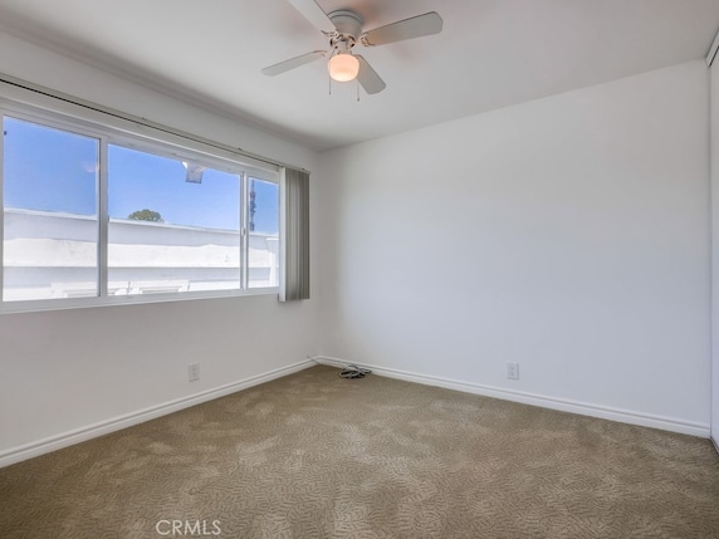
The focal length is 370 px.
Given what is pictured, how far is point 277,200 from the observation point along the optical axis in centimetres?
382

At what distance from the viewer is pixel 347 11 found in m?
1.88

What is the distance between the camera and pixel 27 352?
2077 mm

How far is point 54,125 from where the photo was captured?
7.34 feet

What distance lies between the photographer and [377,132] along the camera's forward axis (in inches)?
141

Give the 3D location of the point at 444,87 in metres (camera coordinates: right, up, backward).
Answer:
(0.61, 1.32, -2.70)

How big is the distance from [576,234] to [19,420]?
3783 millimetres

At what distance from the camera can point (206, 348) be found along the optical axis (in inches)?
119

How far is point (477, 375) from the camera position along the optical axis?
127 inches

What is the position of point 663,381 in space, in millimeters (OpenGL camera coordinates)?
(2023, -746, -2528)

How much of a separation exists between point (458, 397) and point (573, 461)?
1080 mm

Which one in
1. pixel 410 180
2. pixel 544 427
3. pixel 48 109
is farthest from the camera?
pixel 410 180

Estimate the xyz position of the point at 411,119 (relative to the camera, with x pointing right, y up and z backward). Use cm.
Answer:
(46, 132, -329)

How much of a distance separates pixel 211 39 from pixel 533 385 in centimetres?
328

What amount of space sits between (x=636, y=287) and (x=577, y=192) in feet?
2.53

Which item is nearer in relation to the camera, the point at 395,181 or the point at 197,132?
the point at 197,132

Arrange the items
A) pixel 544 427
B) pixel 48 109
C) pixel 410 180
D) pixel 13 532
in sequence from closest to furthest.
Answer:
pixel 13 532 < pixel 48 109 < pixel 544 427 < pixel 410 180

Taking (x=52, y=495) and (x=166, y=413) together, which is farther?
(x=166, y=413)

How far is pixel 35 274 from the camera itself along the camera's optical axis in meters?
2.16

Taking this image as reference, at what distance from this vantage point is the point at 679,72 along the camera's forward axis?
8.09 ft

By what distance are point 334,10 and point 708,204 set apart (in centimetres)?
255

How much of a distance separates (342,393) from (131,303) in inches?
70.9

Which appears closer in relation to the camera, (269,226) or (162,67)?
(162,67)
